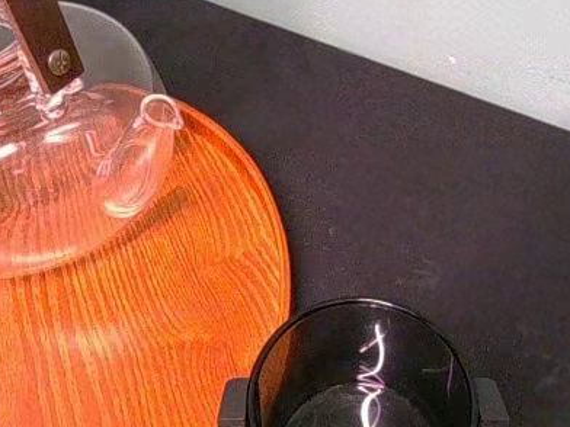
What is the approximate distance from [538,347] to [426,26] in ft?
0.662

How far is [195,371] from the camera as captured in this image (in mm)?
235

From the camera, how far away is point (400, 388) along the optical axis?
0.196 metres

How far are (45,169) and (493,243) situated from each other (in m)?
0.198

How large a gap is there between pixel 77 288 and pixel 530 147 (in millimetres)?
243

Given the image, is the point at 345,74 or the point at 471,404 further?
the point at 345,74

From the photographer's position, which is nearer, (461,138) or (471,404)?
(471,404)

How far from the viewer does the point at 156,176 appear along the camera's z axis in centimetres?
24.7

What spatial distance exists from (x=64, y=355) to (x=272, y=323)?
8.8cm

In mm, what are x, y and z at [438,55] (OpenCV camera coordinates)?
(94, -96, 344)

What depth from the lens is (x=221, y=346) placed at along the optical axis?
241 mm

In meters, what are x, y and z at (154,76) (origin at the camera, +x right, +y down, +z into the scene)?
(-0.064, -0.068, 0.292)

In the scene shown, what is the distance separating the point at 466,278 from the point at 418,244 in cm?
2.8

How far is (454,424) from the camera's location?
0.564 ft

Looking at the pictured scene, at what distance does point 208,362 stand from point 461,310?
0.358ft

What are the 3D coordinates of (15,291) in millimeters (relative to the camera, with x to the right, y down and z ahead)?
(-123, 36, 274)

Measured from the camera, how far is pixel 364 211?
0.941 feet

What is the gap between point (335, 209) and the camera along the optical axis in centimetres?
28.9

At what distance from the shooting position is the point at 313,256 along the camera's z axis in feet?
0.888

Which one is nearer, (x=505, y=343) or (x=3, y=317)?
(x=505, y=343)

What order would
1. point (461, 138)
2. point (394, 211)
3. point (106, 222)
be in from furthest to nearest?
point (461, 138) > point (394, 211) > point (106, 222)

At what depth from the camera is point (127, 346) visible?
247 mm

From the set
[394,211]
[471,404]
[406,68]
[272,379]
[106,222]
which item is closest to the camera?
[471,404]
